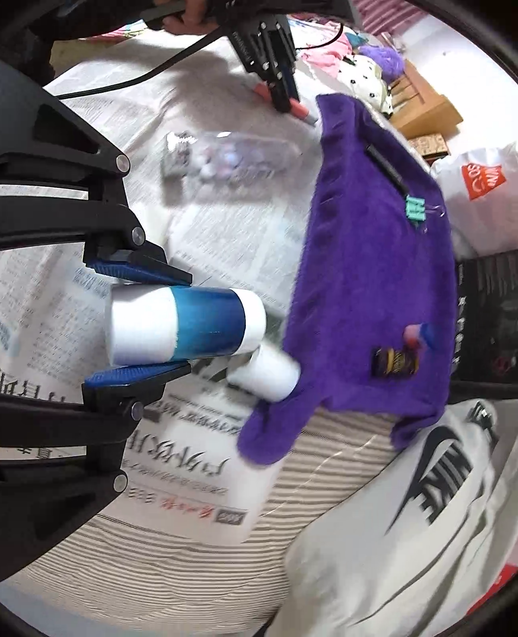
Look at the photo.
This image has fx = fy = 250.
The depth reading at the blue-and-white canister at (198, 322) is 98 mm.
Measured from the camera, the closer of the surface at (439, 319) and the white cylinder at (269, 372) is the white cylinder at (269, 372).
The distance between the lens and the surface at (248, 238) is 160 mm.
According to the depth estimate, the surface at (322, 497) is 175 mm from the camera.
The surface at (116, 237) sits 68 mm from the camera.
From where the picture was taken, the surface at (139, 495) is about 115 mm away.
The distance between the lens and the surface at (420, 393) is 203 mm.
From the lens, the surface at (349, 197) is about 152 mm away.
